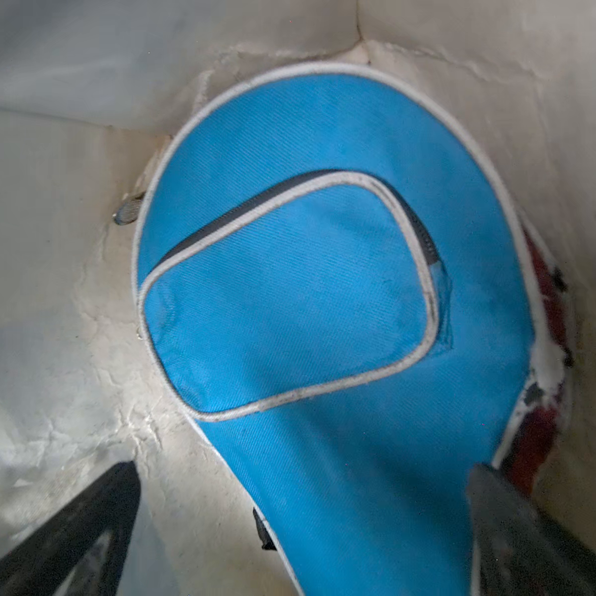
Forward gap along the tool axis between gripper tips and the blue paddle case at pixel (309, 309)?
0.058 meters.

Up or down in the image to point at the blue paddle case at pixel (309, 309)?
Up.

